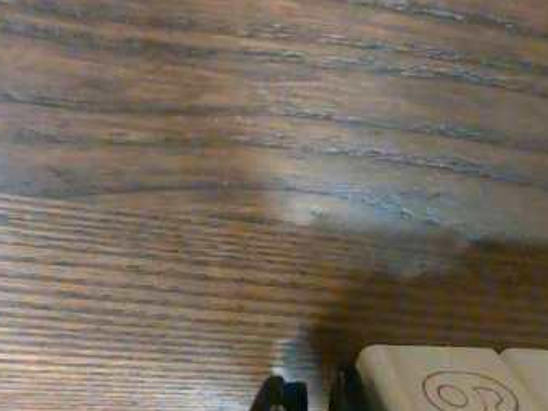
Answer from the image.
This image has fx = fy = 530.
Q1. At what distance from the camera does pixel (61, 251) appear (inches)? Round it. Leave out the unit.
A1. 3

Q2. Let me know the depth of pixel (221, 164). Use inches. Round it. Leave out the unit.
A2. 3

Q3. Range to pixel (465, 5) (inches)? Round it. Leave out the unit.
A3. 3

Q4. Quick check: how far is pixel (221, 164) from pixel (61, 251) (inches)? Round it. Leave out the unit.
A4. 1

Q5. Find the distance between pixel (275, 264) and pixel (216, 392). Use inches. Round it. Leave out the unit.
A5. 1

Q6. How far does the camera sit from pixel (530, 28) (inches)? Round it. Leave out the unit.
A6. 3

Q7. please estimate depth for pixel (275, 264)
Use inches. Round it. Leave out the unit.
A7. 3

